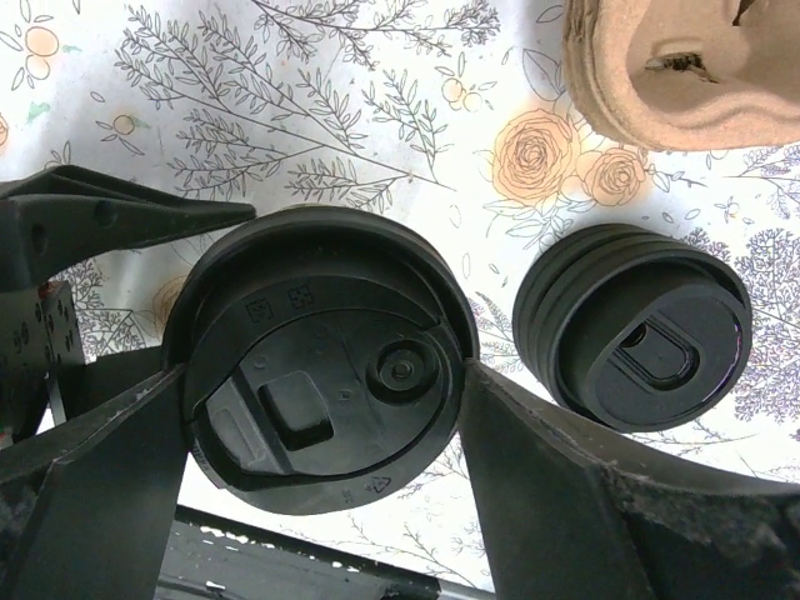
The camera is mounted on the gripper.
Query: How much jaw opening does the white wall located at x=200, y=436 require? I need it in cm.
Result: not found
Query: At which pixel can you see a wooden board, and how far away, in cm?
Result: not found
